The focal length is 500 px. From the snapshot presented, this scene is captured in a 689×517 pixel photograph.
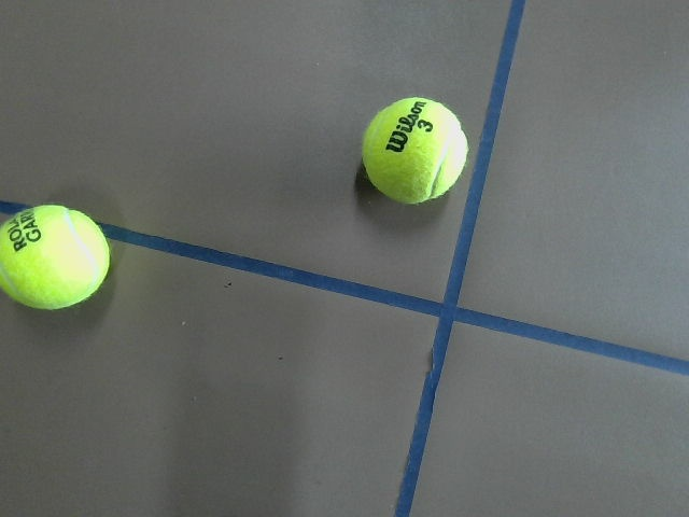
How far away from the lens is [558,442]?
0.356 m

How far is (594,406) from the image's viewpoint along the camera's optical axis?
0.358 meters

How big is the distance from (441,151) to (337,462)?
0.743 ft

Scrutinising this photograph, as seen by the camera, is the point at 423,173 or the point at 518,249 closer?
the point at 423,173

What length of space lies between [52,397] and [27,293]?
95 mm

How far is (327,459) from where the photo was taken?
0.355 meters

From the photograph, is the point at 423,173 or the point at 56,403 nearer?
the point at 423,173

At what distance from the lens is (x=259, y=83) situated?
0.371 m

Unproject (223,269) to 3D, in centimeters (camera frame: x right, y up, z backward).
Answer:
(-8.9, -0.9, -36.3)

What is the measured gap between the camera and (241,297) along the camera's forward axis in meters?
0.361

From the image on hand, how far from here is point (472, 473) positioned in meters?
0.354

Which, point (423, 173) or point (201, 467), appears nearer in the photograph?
point (423, 173)

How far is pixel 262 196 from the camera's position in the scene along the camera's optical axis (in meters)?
0.366

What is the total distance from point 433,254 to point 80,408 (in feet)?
0.910

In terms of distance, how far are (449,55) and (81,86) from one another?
0.276m

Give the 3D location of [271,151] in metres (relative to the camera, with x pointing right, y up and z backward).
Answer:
(-0.055, 0.078, -0.368)

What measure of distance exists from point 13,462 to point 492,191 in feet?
1.302

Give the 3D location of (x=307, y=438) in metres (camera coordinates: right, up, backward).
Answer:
(-0.027, -0.130, -0.356)

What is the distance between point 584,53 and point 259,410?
357 mm

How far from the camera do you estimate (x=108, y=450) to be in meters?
0.354

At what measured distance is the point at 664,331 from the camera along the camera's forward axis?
1.185 ft
